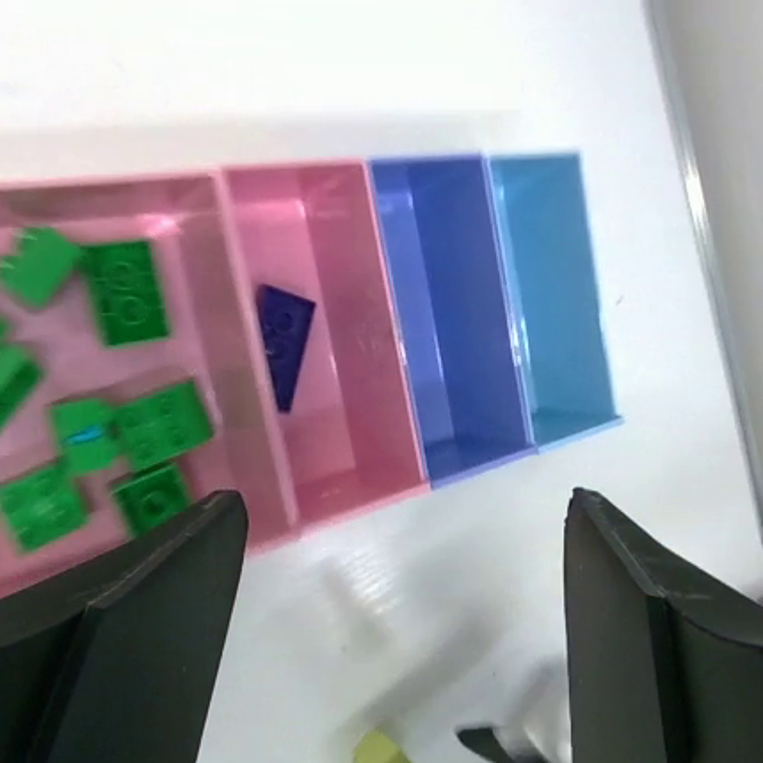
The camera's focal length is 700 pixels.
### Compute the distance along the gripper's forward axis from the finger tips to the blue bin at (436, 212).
Around 28.0 centimetres to go.

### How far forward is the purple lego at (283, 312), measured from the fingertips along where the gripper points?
The purple lego at (283, 312): 20.2 centimetres.

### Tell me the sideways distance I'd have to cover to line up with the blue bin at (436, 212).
Estimate: 2.1 centimetres to the right.

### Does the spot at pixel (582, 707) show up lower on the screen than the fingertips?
Yes.

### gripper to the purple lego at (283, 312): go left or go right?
Easy: left.

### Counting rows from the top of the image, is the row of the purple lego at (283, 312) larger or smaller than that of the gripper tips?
The row number is smaller for the purple lego at (283, 312).

